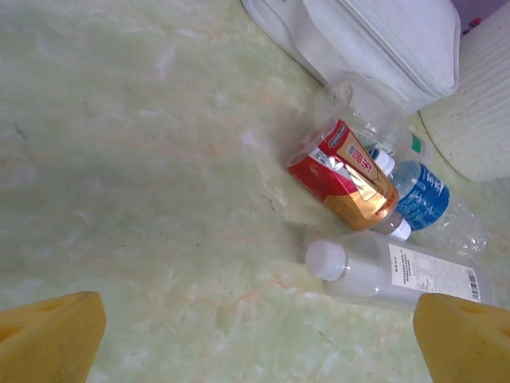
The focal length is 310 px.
To spot the red-and-gold bottle at [344, 171] near the beginning of an edge-to-edge sweep of the photo, should the sweep begin at the right or left edge? Format: JSON Answer: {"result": "right"}
Reading the photo right to left like a line of Arabic text, do you come to the blue-labelled bottle at [425, 201] before or after the photo's centre? Format: JSON Answer: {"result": "before"}
Going sideways from the right border of the picture to the blue-labelled bottle at [425, 201], would the path cross the red-and-gold bottle at [344, 171]'s horizontal position? Format: JSON Answer: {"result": "no"}
Printing this photo line by line beginning at the top, would the white-capped bottle at [382, 272] start printing later than the blue-labelled bottle at [425, 201]? Format: JSON Answer: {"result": "yes"}
